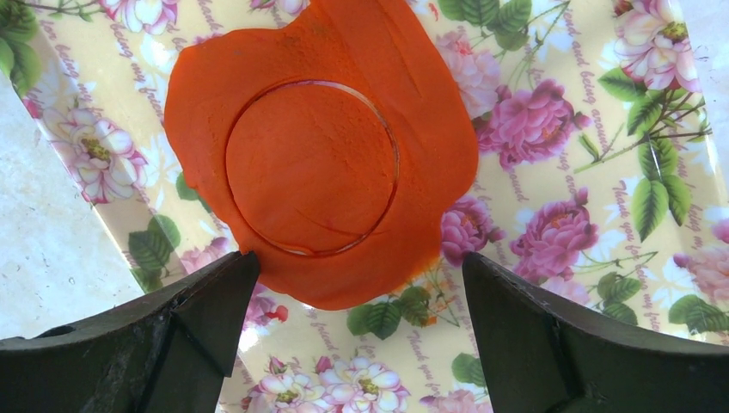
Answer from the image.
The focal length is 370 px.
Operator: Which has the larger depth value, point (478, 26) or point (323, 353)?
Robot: point (323, 353)
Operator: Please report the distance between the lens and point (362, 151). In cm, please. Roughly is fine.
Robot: 14 cm
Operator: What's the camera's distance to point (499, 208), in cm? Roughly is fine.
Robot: 15 cm
